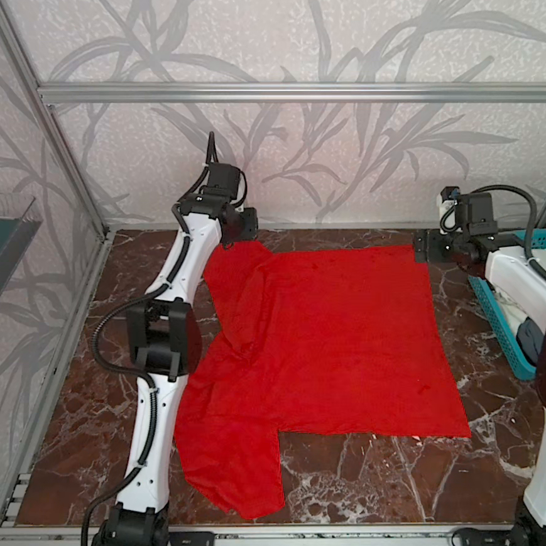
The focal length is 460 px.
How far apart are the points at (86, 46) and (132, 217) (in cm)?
45.5
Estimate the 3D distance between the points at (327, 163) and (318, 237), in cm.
20.0
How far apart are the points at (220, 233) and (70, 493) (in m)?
0.536
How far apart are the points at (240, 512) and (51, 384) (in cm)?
50.7
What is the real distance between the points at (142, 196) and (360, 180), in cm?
57.3
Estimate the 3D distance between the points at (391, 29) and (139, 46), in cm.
49.7
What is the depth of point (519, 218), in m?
1.280
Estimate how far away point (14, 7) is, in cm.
85.5
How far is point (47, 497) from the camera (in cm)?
81.5
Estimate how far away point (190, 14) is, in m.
0.874
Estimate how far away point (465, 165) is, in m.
1.150
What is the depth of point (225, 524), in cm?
78.7
